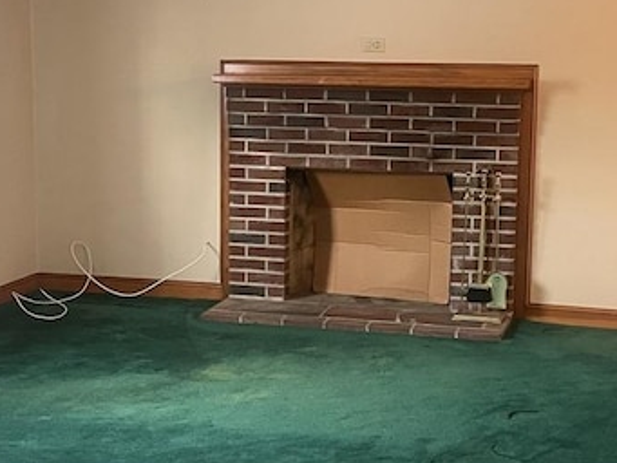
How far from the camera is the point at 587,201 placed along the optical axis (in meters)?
5.40

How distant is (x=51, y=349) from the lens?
4.91 m

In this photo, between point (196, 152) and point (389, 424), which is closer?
point (389, 424)

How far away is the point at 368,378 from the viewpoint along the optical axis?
4512 mm

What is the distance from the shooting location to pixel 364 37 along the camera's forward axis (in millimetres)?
5539

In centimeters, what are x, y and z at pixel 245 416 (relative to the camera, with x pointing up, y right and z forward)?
(-66, -23, 404)

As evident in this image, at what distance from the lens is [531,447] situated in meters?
3.74

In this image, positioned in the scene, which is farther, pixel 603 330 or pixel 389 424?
pixel 603 330

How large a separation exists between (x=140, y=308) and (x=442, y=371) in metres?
1.78

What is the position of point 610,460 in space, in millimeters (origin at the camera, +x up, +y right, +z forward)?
(-731, 966, 3636)

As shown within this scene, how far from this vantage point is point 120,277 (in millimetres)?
6064

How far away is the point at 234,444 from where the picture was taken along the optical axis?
12.3 ft

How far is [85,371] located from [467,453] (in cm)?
169

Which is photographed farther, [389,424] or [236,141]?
[236,141]

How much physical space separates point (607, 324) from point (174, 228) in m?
2.24

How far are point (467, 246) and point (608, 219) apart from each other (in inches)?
26.7

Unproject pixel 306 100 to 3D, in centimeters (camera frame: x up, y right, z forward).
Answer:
(65, -1, 555)

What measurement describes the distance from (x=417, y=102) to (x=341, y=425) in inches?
79.0

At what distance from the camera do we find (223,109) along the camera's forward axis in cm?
568

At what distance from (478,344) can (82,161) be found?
7.76ft

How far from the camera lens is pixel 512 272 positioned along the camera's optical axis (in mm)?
5479
